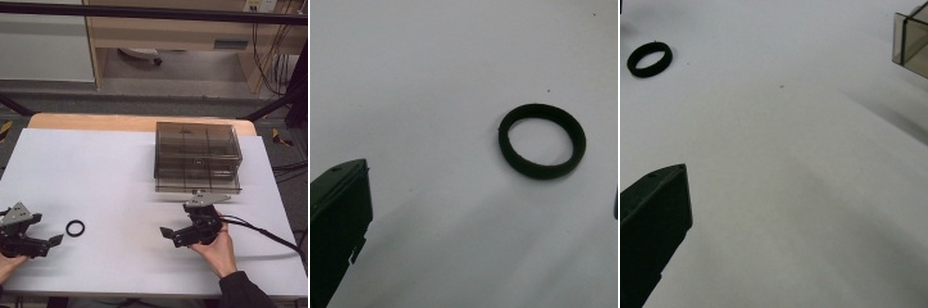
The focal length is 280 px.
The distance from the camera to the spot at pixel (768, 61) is 24 cm.
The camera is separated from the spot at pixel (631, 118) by 24 cm.
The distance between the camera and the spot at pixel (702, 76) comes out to 25 cm.
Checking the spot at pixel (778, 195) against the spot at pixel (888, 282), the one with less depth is the spot at pixel (888, 282).
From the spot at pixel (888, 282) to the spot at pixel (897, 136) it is 8 cm.
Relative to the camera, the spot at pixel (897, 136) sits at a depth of 16 cm.
